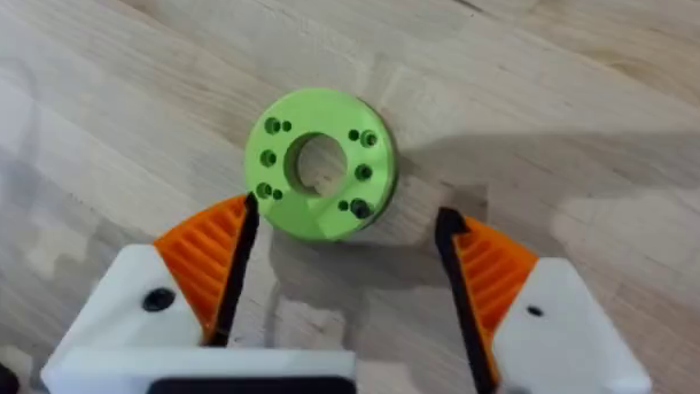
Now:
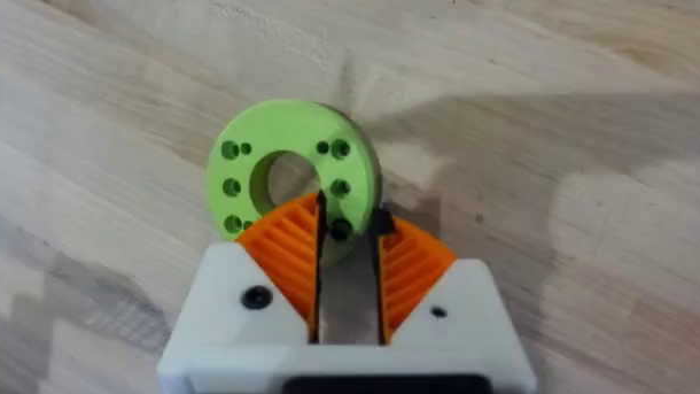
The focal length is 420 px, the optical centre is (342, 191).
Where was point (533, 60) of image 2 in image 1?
[537, 69]
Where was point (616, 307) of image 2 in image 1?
[602, 288]
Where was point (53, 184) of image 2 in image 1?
[104, 156]
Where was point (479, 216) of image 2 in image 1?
[484, 202]
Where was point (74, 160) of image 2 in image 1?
[125, 135]
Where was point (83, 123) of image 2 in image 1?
[137, 103]
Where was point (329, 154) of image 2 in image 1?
[358, 141]
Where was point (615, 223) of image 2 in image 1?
[603, 213]
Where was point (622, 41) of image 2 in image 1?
[614, 57]
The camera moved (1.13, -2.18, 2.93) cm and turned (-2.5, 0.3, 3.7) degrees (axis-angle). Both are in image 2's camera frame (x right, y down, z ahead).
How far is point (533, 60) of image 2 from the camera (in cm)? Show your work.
Same point in image 1: (537, 69)
Lens distortion: small
Without the rotation = (537, 69) rotated by (2.5, -0.3, -3.7) degrees = (528, 37)
Parallax in y = 37 - 60 = -23 px
Pixels from centre = 37 - 191 = -154 px
Depth = (focal length × move down - pixels from centre × move ahead) / parallax = (420 × (-2.18) - (-154) × 2.93) / (-23) = (-915.6 - (-451.22)) / (-23) = -464.38 / (-23) = 20.2 cm
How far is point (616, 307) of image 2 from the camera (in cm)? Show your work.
Same point in image 1: (602, 288)
Lens distortion: small
Without the rotation = (602, 288) rotated by (2.5, -0.3, -3.7) degrees = (602, 252)
Parallax in y = 252 - 307 = -55 px
Pixels from centre = 252 - 191 = 61 px
Depth = (focal length × move down - pixels from centre × move ahead) / parallax = (420 × (-2.18) - 61 × 2.93) / (-55) = (-915.6 - 178.73) / (-55) = -1094.33 / (-55) = 19.9 cm
